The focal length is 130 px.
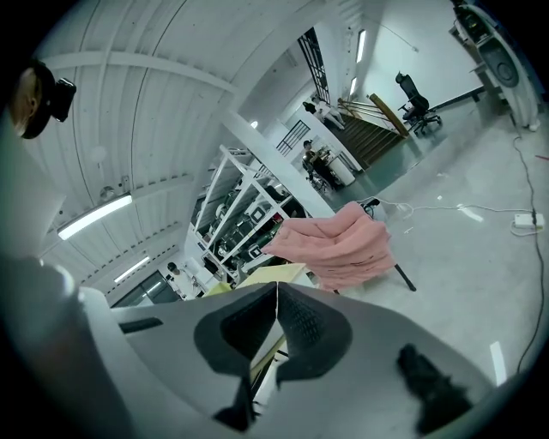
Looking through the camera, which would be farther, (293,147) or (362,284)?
(293,147)

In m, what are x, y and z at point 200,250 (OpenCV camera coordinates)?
(-3.445, 1.503, 5.311)

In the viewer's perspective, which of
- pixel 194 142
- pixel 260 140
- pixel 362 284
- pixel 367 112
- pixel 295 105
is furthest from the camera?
pixel 295 105

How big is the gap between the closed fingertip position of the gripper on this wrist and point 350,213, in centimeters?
114.7

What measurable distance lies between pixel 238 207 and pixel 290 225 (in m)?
0.971

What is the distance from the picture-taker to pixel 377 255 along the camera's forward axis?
61.0 cm

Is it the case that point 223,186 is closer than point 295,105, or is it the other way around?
point 223,186

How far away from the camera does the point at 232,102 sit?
1.526 metres

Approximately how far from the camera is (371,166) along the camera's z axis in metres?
2.654

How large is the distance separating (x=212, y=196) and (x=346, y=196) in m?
2.540

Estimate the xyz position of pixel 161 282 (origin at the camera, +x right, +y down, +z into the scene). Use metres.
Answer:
(-4.430, 2.513, 3.731)

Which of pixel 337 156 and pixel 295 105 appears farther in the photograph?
pixel 295 105

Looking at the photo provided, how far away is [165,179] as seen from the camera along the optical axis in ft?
6.723

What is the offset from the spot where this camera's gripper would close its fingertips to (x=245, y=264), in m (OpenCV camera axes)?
(-0.576, 0.849, 2.274)

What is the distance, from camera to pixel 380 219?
1.326m

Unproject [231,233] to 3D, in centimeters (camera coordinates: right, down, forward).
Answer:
(-80.5, 28.5, 224.5)

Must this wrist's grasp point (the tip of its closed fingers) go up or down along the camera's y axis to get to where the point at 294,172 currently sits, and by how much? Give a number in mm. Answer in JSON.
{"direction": "up", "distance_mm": 672}

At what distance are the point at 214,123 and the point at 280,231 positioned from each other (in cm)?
211.0

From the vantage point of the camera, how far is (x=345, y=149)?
9.171 feet

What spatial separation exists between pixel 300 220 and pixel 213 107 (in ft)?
7.417

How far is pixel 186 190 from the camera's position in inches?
109.93

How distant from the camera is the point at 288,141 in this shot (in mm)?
6707

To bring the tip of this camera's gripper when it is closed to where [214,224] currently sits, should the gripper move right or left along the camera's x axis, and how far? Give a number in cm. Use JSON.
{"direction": "left", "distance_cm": 112.4}

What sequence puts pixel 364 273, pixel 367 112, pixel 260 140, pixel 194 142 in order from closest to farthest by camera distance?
pixel 364 273, pixel 260 140, pixel 194 142, pixel 367 112

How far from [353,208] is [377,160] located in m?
2.687

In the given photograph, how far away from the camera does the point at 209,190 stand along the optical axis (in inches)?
68.52

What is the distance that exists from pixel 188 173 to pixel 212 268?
4.076 metres
